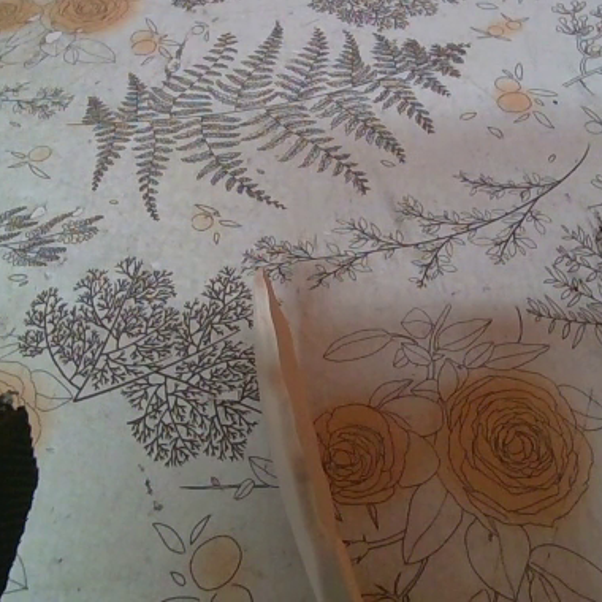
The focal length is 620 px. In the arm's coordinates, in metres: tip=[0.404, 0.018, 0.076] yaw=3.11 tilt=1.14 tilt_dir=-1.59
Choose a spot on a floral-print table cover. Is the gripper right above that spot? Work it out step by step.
Floral-print table cover: at (491, 102)
Where the gripper would land: (333, 533)
Error right in the picture ≈ 0.064 m
Error up in the picture ≈ 0.148 m
Picture right, in the arm's axes = (cos(yaw), sin(yaw)) = (cos(3.11), sin(3.11)) = (-1.000, 0.032)
Picture up, in the arm's axes = (-sin(yaw), cos(yaw)) = (-0.032, -1.000)
Move = error right × picture right + error up × picture up = 0.064 × (-1.000, 0.032) + 0.148 × (-0.032, -1.000) = (-0.069, -0.146) m
New position = tip + move = (0.404, 0.018) + (-0.069, -0.146) = (0.335, -0.128) m
Length of the move = √((-0.069)² + (-0.146)²) = 0.161 m
Lined up (within 0.02 m)? 0.161 ≥ 0.02, so no
